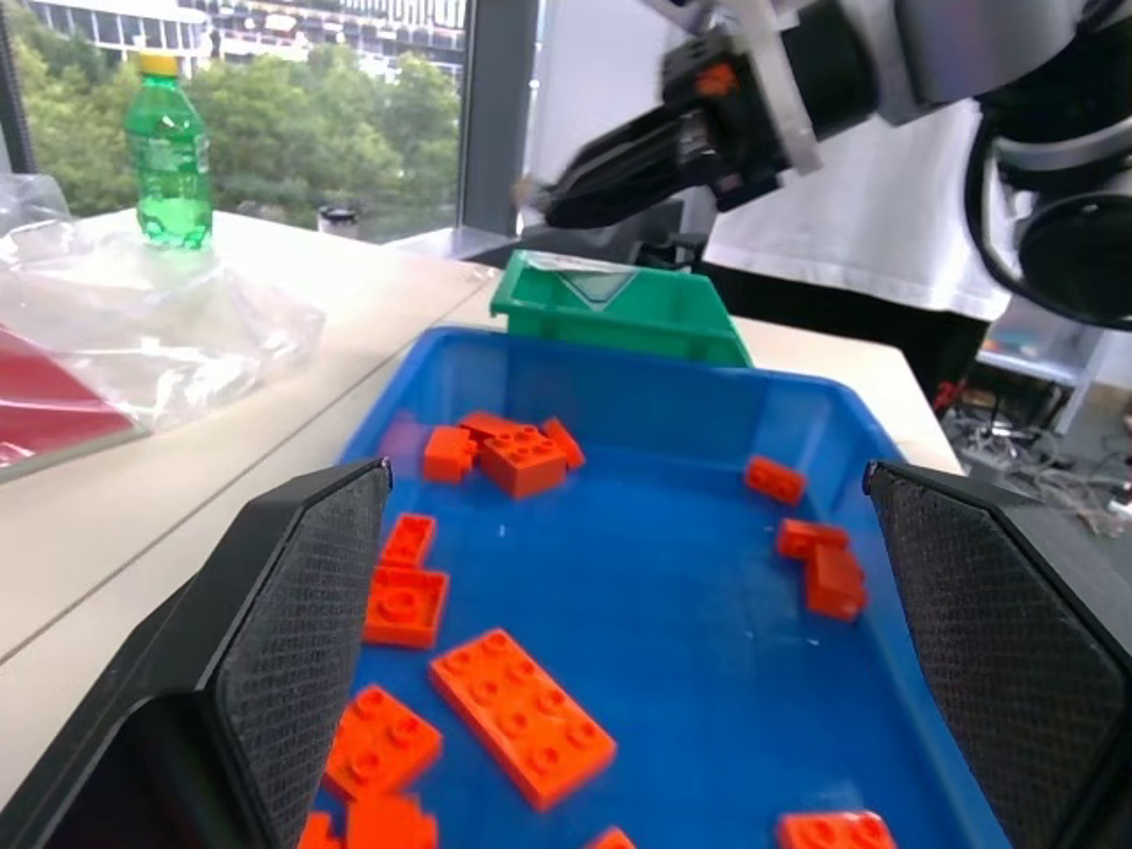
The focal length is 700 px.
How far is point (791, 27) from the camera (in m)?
0.248
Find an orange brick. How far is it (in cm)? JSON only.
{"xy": [549, 743], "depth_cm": 21.4}
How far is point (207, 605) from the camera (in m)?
0.062
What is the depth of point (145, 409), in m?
0.377
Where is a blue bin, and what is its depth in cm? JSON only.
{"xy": [749, 708], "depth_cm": 24.8}
